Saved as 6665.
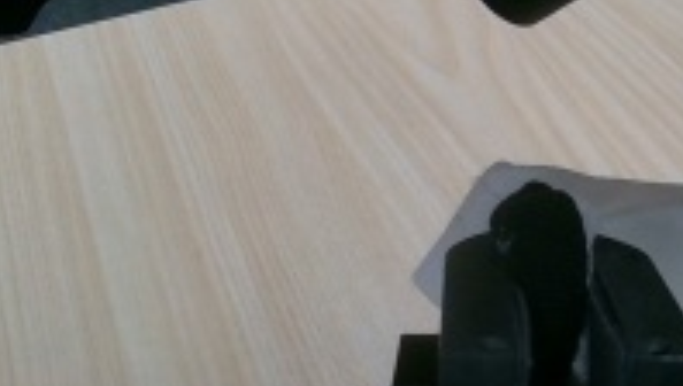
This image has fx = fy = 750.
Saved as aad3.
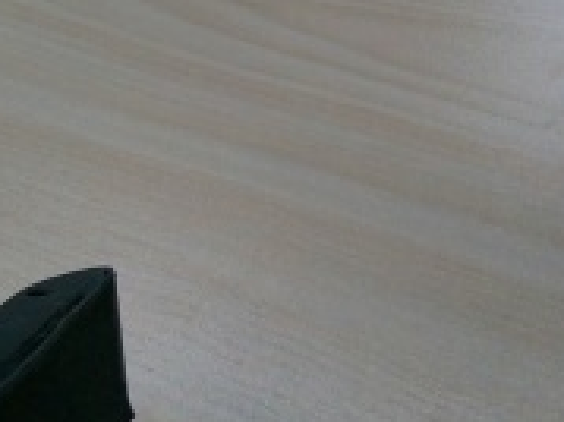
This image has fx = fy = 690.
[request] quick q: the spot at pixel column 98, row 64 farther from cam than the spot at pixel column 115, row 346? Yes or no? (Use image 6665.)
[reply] yes
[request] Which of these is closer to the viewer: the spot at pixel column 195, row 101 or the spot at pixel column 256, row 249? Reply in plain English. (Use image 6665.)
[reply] In the comparison between the spot at pixel column 195, row 101 and the spot at pixel column 256, row 249, the closer to the camera is the spot at pixel column 256, row 249.
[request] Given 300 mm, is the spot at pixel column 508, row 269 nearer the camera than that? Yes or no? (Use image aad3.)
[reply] yes
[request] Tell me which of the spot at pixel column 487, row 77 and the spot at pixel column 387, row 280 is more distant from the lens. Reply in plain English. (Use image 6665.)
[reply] Measured from the camera, the farther of the spot at pixel column 487, row 77 and the spot at pixel column 387, row 280 is the spot at pixel column 487, row 77.
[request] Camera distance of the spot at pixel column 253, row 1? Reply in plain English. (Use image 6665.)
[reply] The spot at pixel column 253, row 1 has a depth from the camera of 314 mm.
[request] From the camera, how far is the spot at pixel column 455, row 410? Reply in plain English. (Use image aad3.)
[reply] From the lens, the spot at pixel column 455, row 410 is about 118 mm away.
